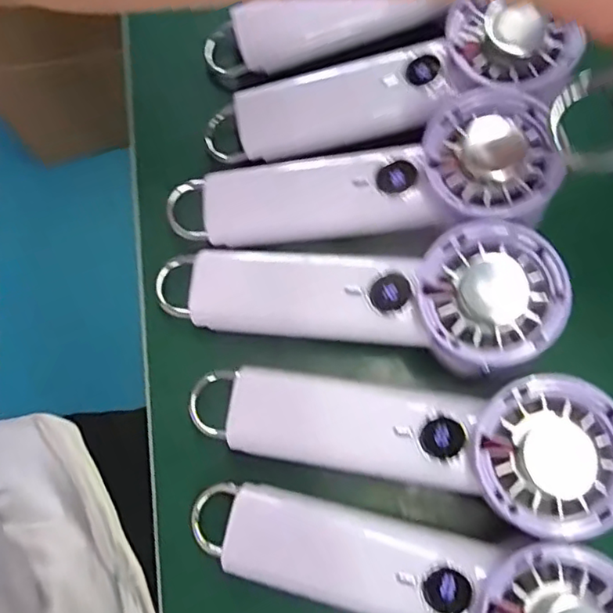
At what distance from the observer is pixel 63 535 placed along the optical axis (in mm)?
376

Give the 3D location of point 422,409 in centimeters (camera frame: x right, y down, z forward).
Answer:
(5.2, 4.6, 27.0)

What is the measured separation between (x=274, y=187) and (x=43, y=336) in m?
0.996

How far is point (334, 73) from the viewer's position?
0.327 meters

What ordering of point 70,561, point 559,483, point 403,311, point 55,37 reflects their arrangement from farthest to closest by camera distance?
point 55,37
point 70,561
point 403,311
point 559,483

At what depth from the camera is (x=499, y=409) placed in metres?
0.252

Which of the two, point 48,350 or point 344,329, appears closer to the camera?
point 344,329

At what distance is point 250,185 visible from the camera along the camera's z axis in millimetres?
320

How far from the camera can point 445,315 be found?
0.267 meters

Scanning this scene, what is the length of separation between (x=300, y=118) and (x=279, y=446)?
174mm

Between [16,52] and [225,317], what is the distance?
2.634 feet

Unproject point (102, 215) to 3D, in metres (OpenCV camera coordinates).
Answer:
(-0.412, -0.183, 1.211)

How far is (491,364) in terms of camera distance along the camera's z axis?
25.6 centimetres

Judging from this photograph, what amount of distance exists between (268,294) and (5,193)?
1.111 meters

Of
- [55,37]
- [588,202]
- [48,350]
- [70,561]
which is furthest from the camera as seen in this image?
[48,350]

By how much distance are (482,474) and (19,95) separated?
102.2cm

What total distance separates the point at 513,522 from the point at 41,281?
1135 millimetres

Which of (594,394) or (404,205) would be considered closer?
(594,394)

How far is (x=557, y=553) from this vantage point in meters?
0.237

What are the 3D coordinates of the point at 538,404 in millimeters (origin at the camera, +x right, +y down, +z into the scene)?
(98, 42, 255)

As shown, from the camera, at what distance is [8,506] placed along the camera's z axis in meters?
0.387

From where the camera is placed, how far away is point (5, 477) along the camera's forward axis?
39.8cm

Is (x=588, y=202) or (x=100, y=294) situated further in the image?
(x=100, y=294)
